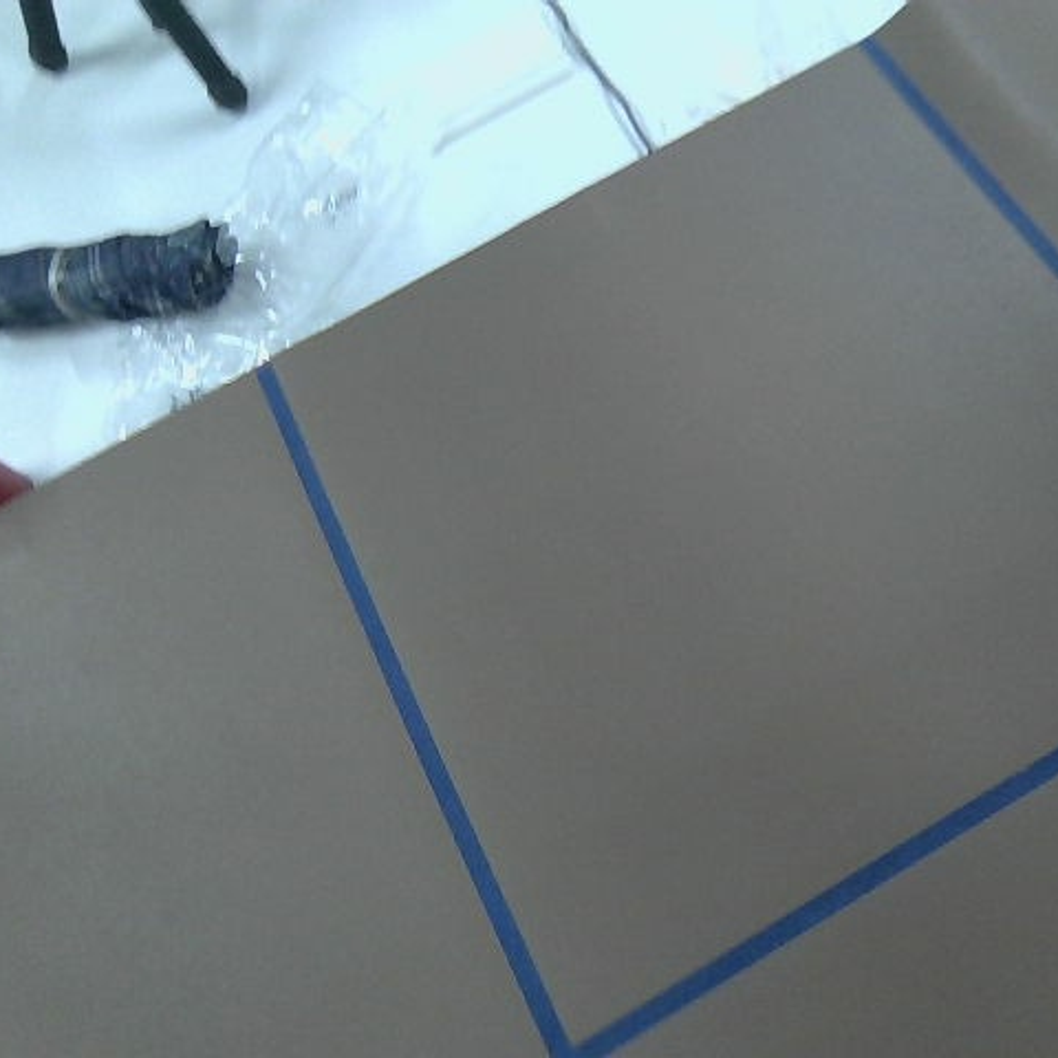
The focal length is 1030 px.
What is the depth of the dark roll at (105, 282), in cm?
71.7
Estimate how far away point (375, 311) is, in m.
0.590
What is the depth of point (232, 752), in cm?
50.7
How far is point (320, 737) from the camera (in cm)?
50.4
